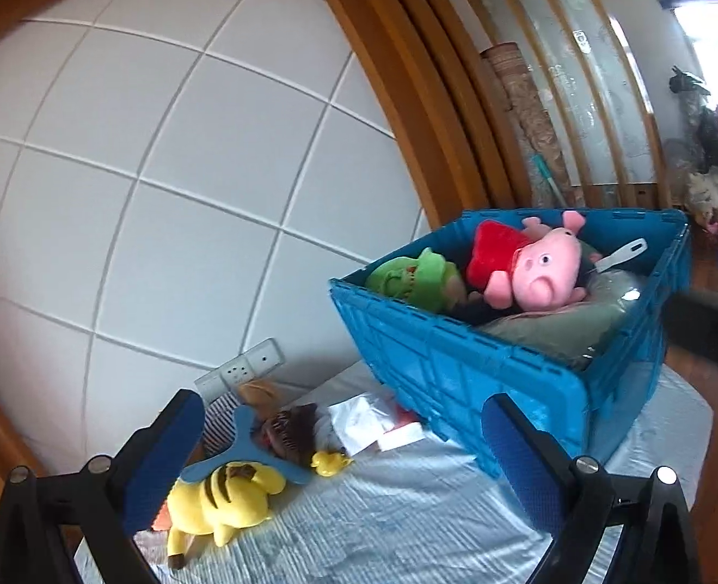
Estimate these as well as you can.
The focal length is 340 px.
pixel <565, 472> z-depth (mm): 65
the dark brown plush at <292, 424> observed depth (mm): 676
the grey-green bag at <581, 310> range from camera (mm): 302
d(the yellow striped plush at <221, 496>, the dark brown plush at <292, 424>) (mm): 237
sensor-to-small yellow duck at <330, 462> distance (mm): 580
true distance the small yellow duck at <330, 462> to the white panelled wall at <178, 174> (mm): 768
